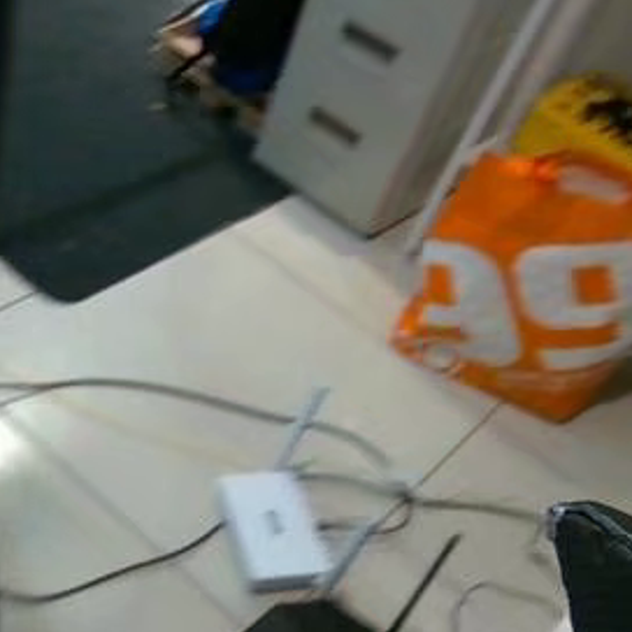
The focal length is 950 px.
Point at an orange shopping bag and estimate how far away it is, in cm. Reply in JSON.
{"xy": [558, 256], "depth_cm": 122.9}
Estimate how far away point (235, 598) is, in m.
1.055
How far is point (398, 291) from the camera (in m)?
1.491
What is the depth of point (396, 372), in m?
1.365
